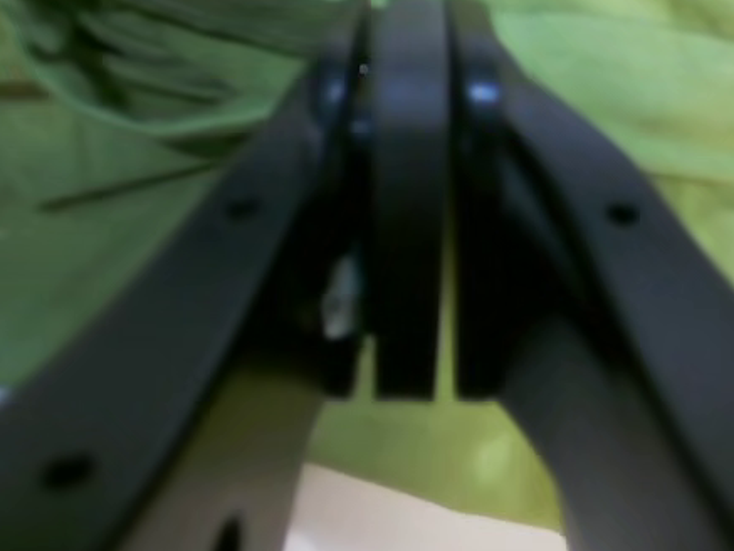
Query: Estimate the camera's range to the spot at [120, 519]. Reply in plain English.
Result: Depth: 2.3 in.
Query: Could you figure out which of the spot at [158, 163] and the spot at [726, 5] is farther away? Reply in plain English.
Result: It's the spot at [158, 163].
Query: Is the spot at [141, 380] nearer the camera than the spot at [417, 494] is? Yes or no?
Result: Yes
